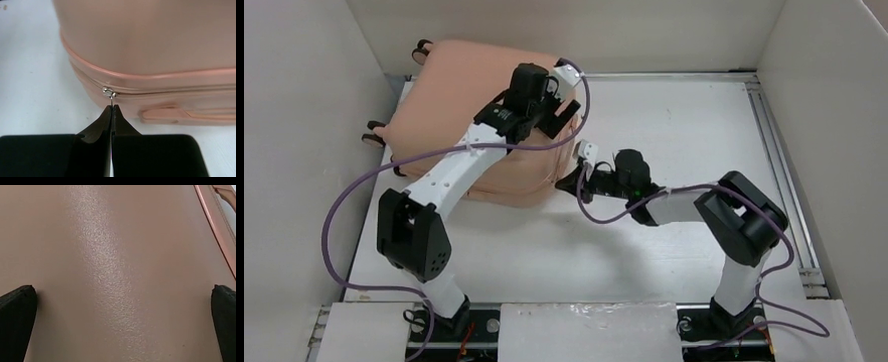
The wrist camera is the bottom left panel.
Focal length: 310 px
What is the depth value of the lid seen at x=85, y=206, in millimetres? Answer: I'd estimate 156 millimetres.
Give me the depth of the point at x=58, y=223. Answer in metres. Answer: That's 0.16 metres.
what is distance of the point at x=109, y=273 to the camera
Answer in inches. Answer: Estimated at 6 inches.
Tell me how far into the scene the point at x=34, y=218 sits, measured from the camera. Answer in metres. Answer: Estimated at 0.17 metres.
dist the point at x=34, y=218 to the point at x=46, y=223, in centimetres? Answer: That's roughly 1 centimetre.
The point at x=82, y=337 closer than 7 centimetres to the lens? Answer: Nope
